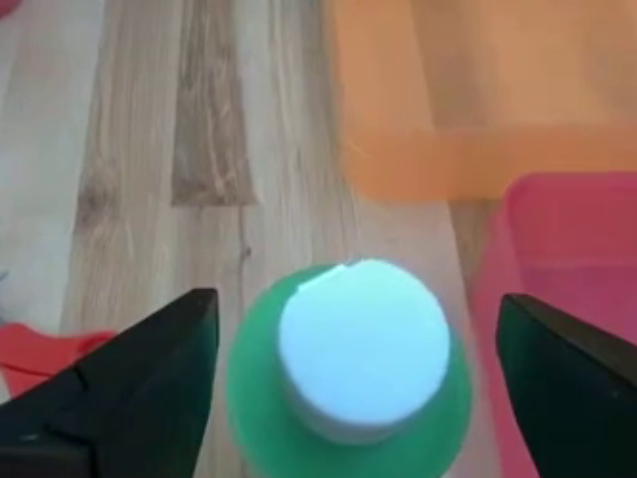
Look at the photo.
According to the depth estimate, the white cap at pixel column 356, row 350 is 10 centimetres from the camera.
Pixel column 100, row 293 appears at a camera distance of 27 centimetres.
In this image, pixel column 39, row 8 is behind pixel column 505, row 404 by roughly 8 centimetres.
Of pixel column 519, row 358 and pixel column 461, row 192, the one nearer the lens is pixel column 519, row 358.
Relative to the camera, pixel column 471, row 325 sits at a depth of 27 centimetres.
